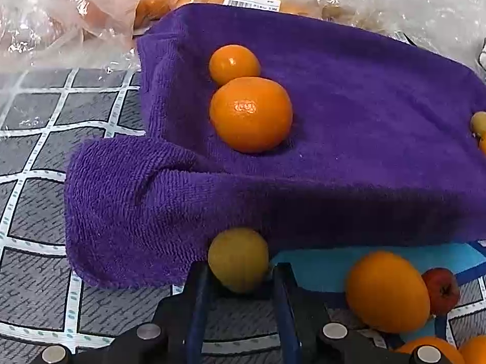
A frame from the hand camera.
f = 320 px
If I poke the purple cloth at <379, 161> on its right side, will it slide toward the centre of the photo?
yes
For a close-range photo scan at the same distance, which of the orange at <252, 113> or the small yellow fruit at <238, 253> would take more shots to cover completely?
the orange
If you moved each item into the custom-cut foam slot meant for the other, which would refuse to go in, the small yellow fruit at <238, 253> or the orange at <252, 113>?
the orange
